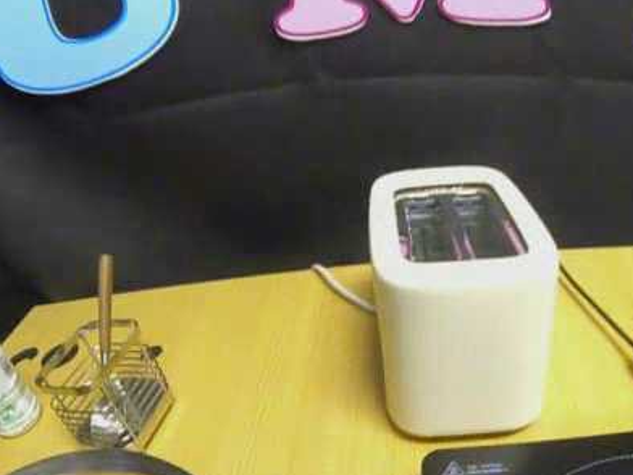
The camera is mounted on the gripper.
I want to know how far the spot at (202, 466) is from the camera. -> About 375mm.
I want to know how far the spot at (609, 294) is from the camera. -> About 500mm.
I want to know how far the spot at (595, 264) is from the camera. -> About 562mm.
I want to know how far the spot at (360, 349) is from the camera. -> About 492mm.
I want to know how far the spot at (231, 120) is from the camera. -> About 672mm.
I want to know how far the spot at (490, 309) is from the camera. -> About 304mm.
